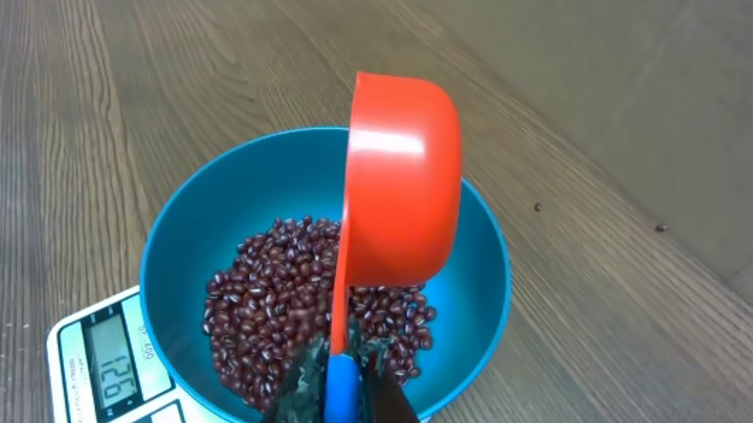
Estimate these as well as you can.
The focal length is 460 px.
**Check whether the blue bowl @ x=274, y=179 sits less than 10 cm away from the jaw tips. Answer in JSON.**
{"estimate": false}

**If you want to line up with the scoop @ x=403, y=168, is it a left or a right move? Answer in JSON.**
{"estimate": "right"}

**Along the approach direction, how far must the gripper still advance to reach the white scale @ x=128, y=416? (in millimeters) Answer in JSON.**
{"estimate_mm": 98}

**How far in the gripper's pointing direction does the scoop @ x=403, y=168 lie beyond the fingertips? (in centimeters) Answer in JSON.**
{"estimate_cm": 2.6}

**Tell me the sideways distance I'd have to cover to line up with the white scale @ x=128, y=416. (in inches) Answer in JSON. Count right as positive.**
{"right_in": -4.7}

